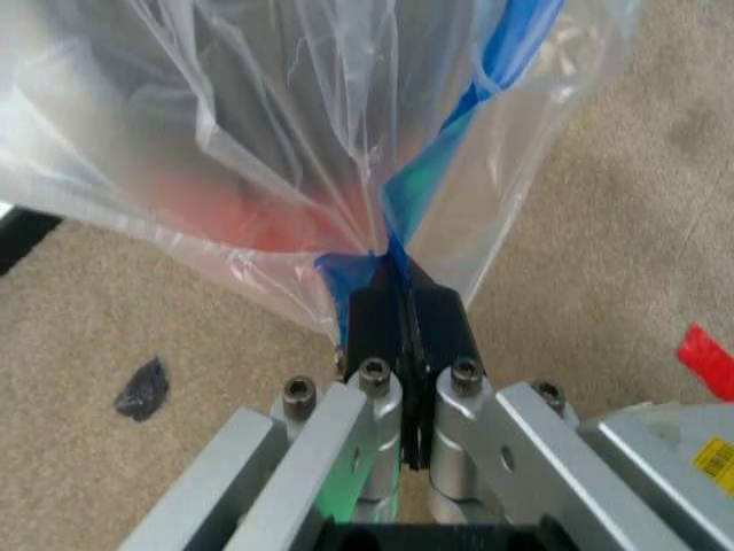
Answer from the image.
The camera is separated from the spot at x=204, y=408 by 45 cm.
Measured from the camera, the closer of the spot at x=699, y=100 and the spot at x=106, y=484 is the spot at x=106, y=484.
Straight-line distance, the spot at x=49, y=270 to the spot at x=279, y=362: 32 cm.
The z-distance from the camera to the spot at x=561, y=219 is 51 cm.
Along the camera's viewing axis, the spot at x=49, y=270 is 49 cm out.
